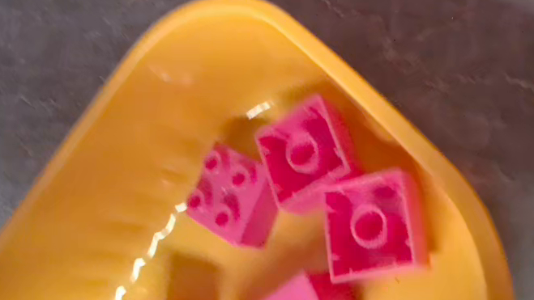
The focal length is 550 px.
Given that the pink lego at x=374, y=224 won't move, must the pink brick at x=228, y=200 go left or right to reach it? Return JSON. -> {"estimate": "right"}
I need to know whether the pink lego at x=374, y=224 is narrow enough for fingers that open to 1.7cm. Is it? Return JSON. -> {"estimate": false}
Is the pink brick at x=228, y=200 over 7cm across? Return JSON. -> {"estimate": false}
